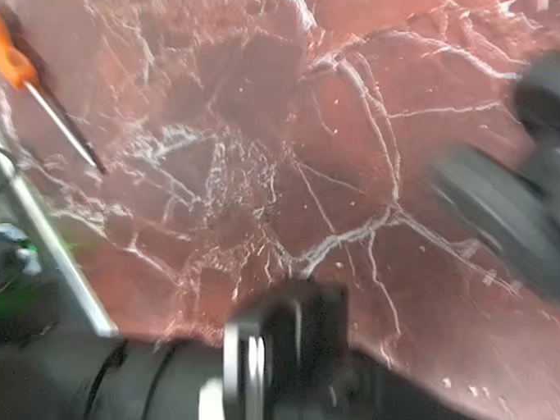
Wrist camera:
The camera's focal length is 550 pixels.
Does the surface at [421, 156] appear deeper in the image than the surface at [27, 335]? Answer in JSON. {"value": true}
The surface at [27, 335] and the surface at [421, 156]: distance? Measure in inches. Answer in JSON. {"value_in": 8.5}
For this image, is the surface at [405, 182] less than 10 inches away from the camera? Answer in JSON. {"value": false}
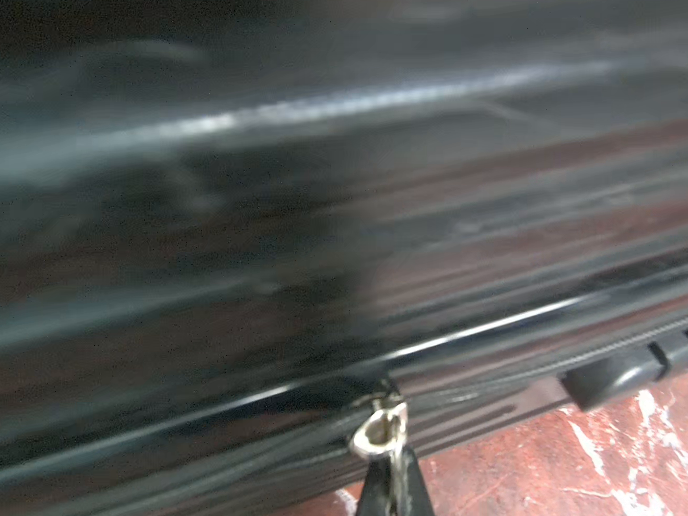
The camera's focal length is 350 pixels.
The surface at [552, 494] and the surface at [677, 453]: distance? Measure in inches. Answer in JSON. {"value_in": 2.8}
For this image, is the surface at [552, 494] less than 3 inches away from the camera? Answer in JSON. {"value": false}
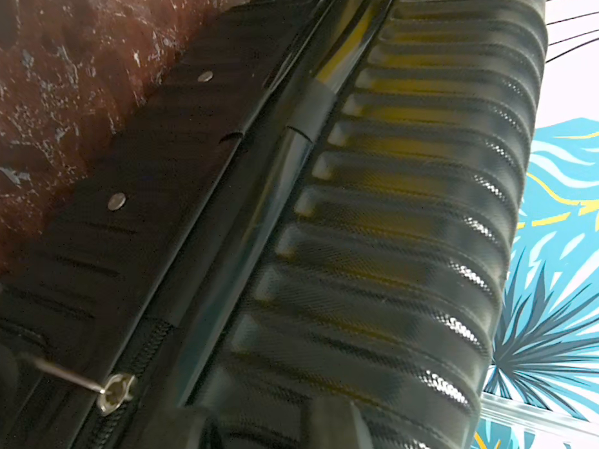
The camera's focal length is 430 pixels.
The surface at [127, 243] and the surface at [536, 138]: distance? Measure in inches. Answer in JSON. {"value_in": 19.3}
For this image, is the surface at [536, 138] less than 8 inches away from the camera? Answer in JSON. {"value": false}
